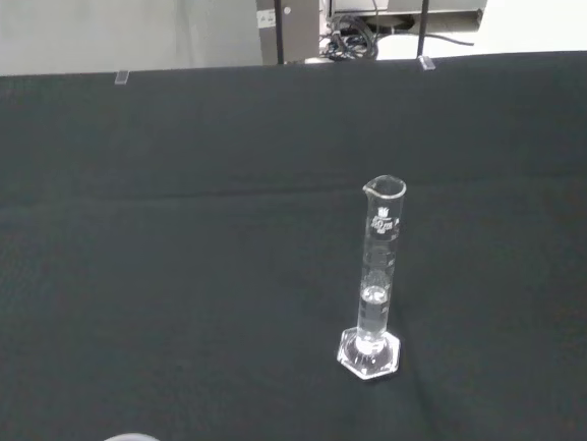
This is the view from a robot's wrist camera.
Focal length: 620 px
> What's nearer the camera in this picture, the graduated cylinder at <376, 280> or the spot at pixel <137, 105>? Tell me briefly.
Closer: the graduated cylinder at <376, 280>
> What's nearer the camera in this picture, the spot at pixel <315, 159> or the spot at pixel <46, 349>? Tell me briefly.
Closer: the spot at pixel <46, 349>
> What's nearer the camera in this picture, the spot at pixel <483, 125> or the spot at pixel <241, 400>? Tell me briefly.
Closer: the spot at pixel <241, 400>
